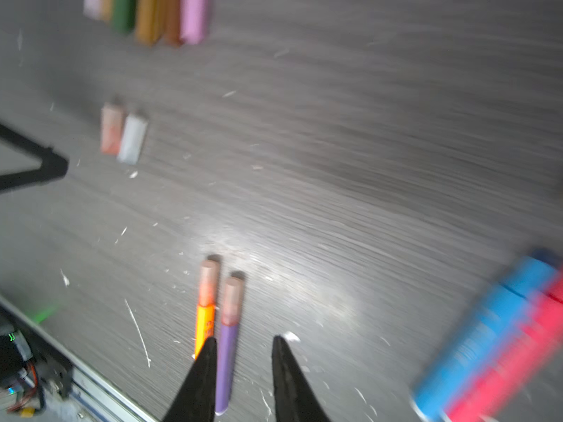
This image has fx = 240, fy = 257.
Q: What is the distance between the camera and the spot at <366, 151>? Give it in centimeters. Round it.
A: 16
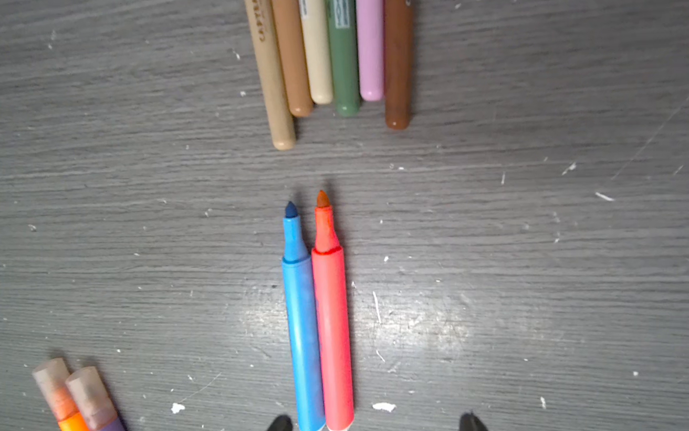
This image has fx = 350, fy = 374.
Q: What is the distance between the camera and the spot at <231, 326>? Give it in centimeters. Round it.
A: 20
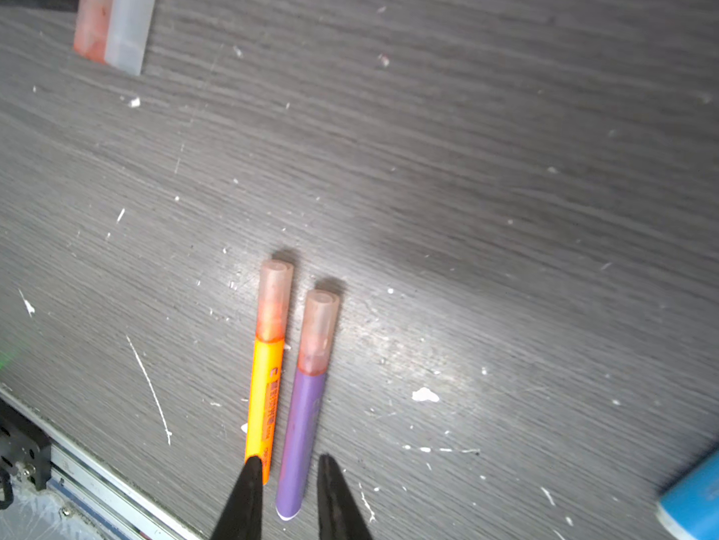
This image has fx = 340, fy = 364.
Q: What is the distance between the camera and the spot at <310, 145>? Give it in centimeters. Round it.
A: 14
